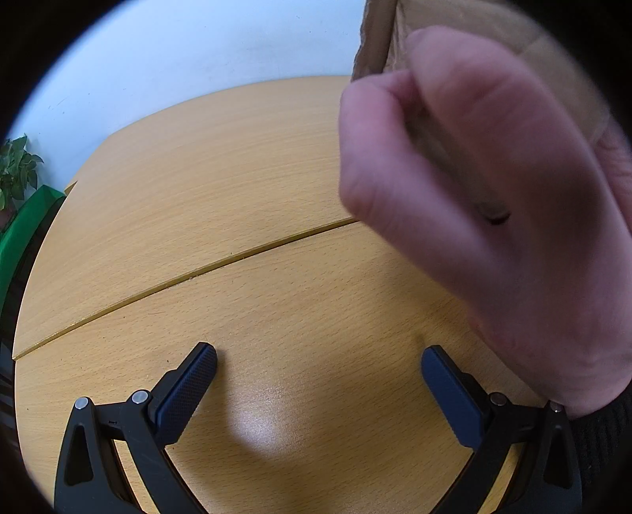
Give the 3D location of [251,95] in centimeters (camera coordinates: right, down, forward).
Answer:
(-14.9, -39.9, 42.0)

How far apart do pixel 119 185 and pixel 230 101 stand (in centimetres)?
33.4

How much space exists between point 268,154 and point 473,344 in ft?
0.75

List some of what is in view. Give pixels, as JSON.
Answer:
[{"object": "box", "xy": [395, 35]}, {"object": "green plant", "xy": [15, 174]}]

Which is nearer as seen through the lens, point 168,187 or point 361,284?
point 361,284

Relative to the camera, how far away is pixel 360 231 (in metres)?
0.15

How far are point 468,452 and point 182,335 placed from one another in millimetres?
152

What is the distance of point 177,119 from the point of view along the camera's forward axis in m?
0.34

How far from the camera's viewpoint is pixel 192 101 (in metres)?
0.47

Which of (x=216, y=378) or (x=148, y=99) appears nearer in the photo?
(x=216, y=378)

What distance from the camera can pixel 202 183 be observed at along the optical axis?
7.16 inches

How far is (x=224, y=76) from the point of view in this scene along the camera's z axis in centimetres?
52.0

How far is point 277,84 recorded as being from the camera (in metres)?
0.51

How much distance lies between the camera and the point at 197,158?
0.21 m

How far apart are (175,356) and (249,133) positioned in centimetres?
26.2

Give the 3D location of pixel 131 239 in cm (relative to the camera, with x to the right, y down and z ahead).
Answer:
(-14.1, -2.6, 14.2)

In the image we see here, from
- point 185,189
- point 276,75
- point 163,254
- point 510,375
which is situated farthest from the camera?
point 276,75

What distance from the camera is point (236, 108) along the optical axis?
33.9 cm
